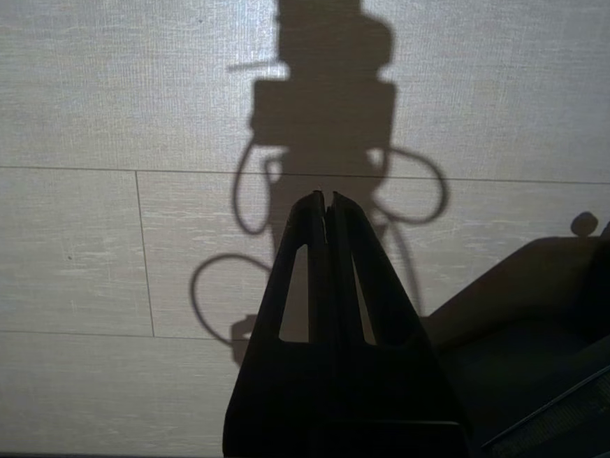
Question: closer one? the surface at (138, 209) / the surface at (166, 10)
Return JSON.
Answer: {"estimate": "surface at (166, 10)"}

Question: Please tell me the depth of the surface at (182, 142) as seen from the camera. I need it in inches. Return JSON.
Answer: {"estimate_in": 16.8}

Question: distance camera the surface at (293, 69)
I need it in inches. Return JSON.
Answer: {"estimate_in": 15.9}

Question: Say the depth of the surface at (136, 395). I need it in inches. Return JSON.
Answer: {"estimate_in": 21.5}

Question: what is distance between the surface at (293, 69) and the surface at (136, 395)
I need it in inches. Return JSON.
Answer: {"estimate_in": 16.7}

